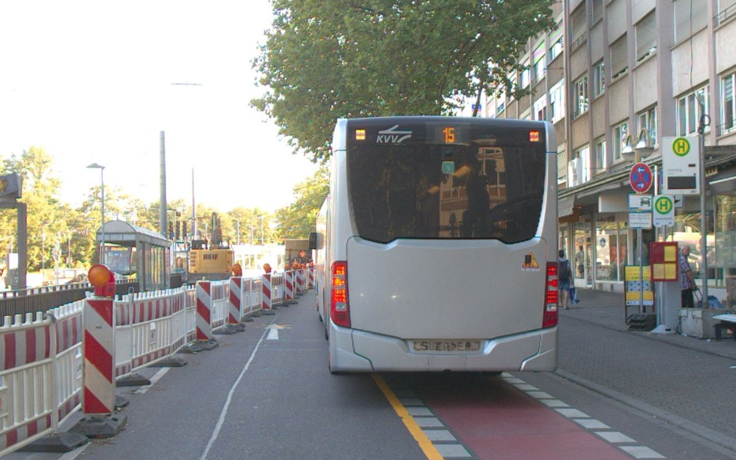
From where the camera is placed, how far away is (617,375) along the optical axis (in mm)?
12841

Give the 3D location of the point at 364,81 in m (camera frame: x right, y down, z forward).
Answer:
(-0.14, -4.95, 33.04)

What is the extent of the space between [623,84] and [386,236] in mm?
25058

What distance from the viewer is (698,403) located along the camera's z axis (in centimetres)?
1025

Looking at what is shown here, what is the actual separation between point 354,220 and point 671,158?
1004cm

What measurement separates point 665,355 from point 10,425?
35.9 feet

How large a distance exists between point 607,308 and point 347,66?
554 inches

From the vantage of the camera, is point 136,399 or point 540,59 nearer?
point 136,399

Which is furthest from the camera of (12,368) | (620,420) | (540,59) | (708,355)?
(540,59)

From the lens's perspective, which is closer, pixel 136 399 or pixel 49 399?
pixel 49 399

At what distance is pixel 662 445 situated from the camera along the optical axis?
316 inches

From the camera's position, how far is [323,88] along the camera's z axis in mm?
35352

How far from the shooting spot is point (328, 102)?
35963 millimetres

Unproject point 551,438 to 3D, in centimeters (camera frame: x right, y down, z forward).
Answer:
(162, 176, 825)

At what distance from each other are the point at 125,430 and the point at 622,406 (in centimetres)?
533

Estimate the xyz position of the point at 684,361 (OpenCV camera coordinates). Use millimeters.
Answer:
(4775, 1886, 14155)

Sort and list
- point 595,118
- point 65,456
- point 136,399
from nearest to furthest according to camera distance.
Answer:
point 65,456, point 136,399, point 595,118

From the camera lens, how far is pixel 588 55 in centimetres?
3812

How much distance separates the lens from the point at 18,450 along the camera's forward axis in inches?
279

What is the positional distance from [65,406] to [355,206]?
346cm

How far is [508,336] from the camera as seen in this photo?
32.4 ft

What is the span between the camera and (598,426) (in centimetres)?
894

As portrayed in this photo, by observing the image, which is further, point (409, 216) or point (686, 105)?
point (686, 105)
